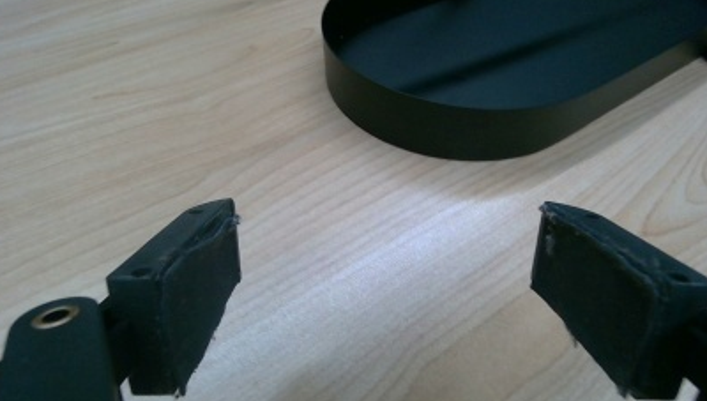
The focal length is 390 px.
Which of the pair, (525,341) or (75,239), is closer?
(525,341)

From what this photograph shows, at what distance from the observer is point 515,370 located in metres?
0.12

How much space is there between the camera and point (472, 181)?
0.567 feet

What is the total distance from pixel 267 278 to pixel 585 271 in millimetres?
105

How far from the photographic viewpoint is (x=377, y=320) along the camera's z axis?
0.13 metres

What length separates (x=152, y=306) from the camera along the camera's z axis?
65 millimetres

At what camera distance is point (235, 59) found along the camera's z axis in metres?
0.23

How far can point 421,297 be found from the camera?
140 mm

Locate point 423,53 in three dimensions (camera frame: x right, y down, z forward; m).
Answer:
(0.042, -0.089, 0.232)

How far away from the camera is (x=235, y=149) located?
0.19m

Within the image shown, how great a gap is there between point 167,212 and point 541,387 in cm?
15.5

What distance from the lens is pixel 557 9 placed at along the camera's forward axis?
0.26m

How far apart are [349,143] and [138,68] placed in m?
0.14

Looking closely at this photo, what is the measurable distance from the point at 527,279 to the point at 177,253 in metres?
0.12

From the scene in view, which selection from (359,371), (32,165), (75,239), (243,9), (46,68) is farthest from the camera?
(243,9)

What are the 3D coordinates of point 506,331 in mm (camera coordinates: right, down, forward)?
(52, 45, 132)

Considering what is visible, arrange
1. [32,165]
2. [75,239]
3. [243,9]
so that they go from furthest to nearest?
[243,9], [32,165], [75,239]

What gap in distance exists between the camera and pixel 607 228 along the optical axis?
7.8 cm

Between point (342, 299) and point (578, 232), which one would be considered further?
point (342, 299)

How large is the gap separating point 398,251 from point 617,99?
142mm

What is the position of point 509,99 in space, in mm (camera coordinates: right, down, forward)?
(84, -54, 205)

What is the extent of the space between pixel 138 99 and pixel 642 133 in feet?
0.86

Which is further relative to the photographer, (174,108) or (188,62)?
(188,62)
